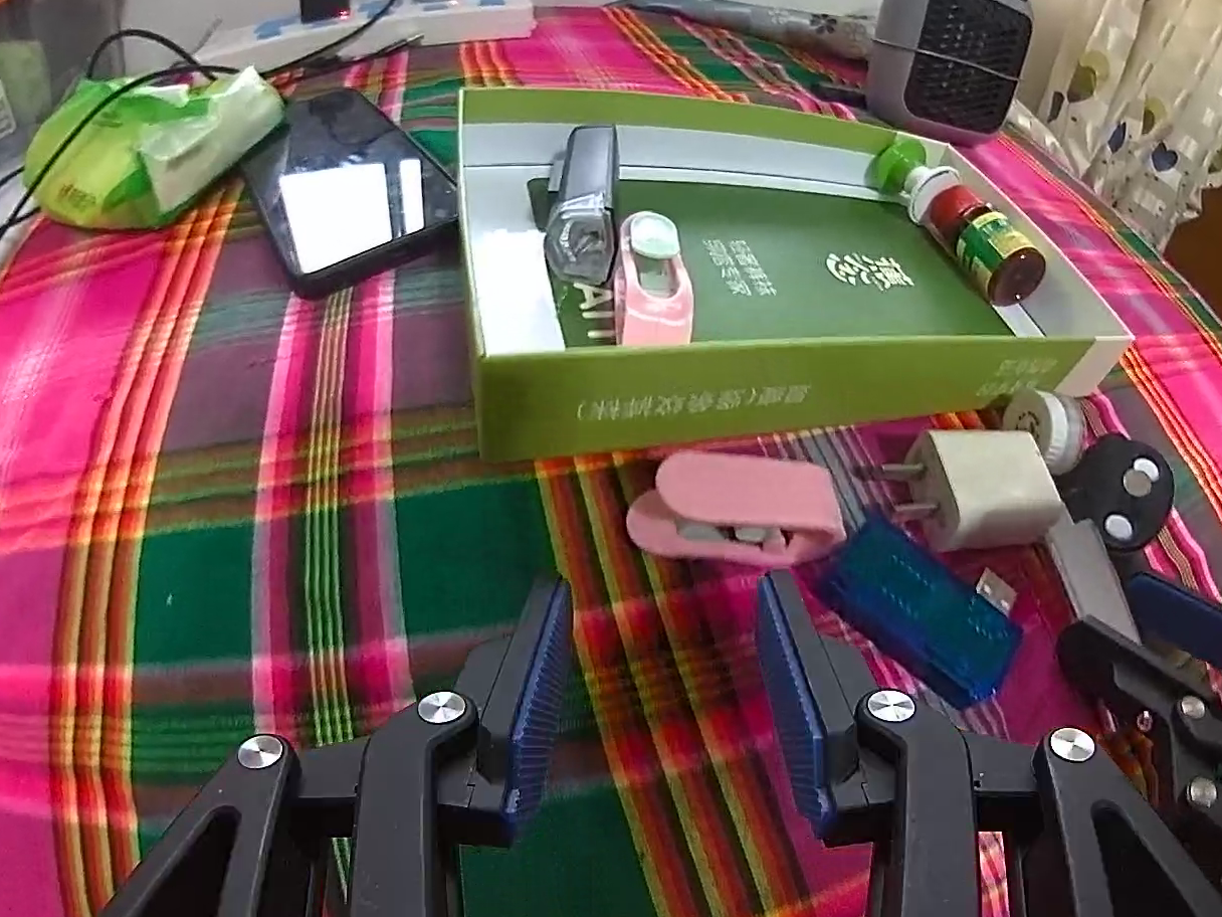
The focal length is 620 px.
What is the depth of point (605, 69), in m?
0.342
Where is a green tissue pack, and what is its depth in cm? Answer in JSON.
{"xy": [160, 141], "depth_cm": 16.6}
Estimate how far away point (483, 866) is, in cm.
9.4
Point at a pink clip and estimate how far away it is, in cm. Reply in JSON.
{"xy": [713, 505], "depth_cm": 12.7}
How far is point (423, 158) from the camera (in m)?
0.225
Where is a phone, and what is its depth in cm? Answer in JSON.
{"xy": [345, 191], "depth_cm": 20.5}
